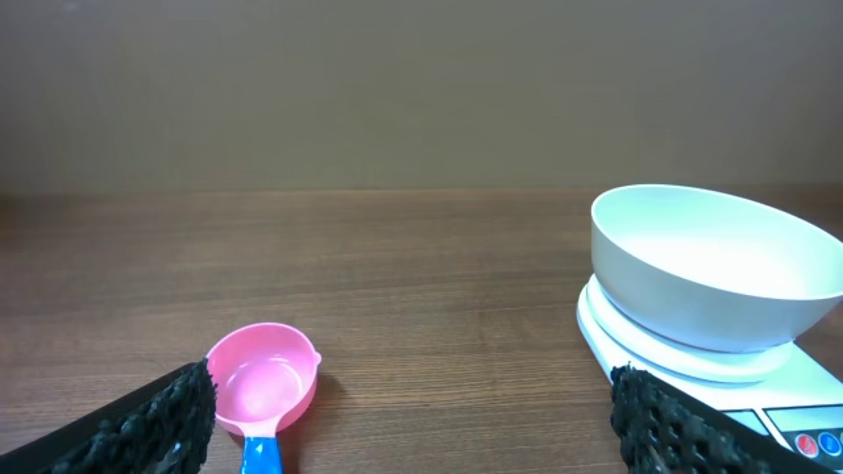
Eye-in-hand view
Would a gripper entering from the left border of the photo reach the small pink plastic scoop at x=265, y=360 sooner than one entering from the right border?
Yes

Suppose two grippers wait at opposite side edges of the image. Which one, right or left, has the longer reach to the bowl at x=718, y=269?
Left

